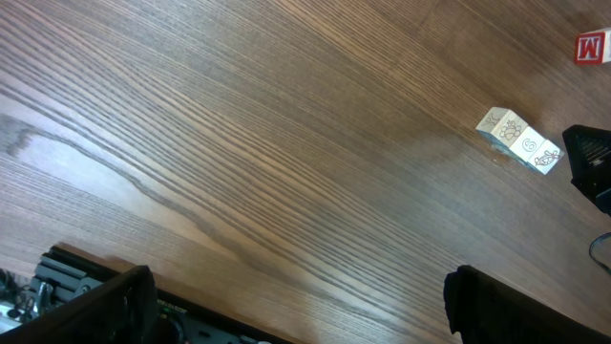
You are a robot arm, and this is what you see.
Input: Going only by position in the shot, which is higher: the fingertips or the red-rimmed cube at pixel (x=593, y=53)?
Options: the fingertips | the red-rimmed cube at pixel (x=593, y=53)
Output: the red-rimmed cube at pixel (x=593, y=53)
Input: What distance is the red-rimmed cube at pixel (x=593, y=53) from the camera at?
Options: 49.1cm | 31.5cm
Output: 31.5cm
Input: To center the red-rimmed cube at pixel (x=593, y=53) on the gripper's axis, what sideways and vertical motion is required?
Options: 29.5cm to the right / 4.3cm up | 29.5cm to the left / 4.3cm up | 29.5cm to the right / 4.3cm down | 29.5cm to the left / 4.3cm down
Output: 29.5cm to the right / 4.3cm up
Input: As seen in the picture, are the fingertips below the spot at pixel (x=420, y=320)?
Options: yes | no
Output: no
